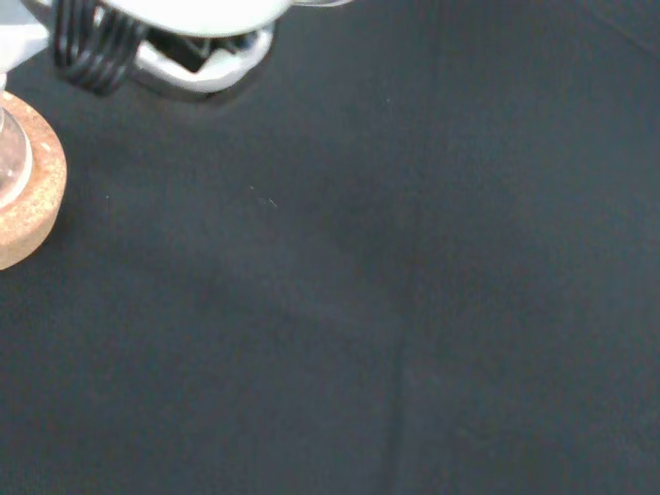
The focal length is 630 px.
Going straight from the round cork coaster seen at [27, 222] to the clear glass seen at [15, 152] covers 2.8 centimeters.
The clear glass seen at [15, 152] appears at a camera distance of 25.5 centimeters.
